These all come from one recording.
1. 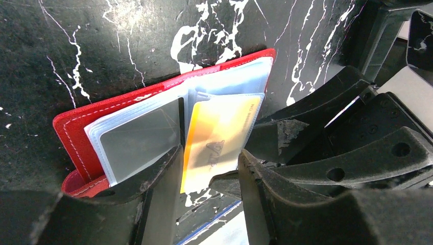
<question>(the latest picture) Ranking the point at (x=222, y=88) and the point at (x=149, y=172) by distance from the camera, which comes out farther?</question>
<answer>It would be the point at (x=222, y=88).</answer>
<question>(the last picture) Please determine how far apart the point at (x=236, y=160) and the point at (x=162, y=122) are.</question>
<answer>I get 75 millimeters.</answer>
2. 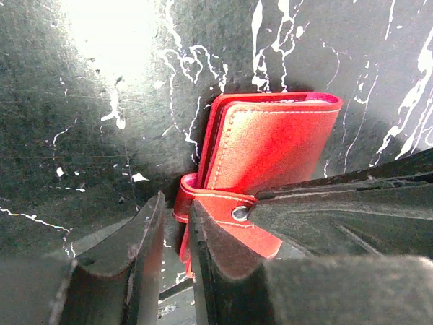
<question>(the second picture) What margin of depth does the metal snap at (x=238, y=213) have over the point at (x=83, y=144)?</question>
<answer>By about 45 millimeters.</answer>
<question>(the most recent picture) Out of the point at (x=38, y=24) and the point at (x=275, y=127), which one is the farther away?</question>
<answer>the point at (x=275, y=127)</answer>
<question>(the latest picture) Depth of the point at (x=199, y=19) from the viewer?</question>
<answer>Maybe 115 millimeters.</answer>
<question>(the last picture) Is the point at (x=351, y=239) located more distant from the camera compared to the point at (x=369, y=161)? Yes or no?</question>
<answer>no</answer>
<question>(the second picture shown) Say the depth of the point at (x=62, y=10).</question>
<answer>Roughly 87 millimeters from the viewpoint.</answer>
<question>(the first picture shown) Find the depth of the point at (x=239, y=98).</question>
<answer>147 millimeters from the camera.</answer>
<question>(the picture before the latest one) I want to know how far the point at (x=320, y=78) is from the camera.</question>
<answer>285 millimeters, roughly.</answer>
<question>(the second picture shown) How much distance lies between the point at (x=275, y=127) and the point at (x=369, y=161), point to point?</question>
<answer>Roughly 151 millimeters.</answer>
